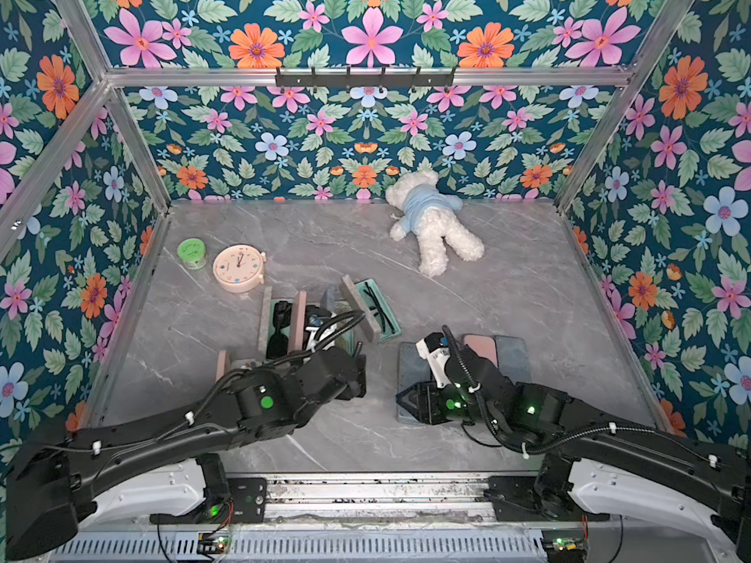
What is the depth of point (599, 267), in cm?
111.3
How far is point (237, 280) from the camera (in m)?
1.019
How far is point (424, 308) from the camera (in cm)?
101.2
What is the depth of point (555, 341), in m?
0.953
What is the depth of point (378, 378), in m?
0.896
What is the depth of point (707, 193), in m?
0.787
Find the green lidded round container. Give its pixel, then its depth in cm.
(192, 252), 105.1 cm
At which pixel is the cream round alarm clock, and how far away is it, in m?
(238, 268), 1.047 m
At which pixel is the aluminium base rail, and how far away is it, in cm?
(329, 502), 76.3 cm
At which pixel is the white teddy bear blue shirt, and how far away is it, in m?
(424, 208), 1.082 m
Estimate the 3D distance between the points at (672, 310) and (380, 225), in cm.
68.2
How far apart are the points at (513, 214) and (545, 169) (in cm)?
15.2
